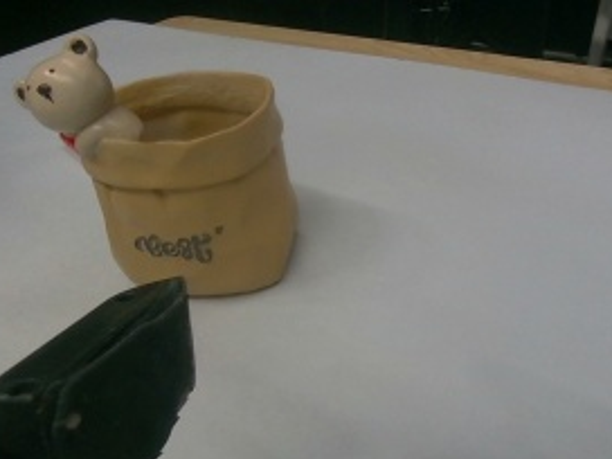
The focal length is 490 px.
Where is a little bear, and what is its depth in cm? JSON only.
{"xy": [61, 93], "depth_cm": 15.8}
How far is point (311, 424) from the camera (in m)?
0.170
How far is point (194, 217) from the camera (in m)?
0.185
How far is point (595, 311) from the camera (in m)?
0.199
